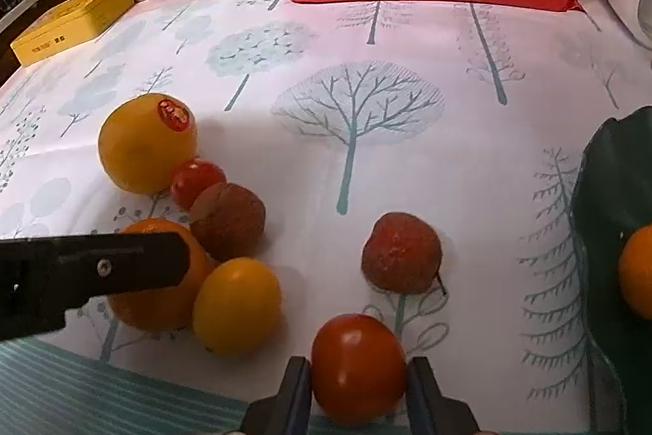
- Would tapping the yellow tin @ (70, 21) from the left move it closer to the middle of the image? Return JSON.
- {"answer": "yes"}
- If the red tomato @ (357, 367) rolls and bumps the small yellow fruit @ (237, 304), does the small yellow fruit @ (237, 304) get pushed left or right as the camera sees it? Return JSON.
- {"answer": "left"}
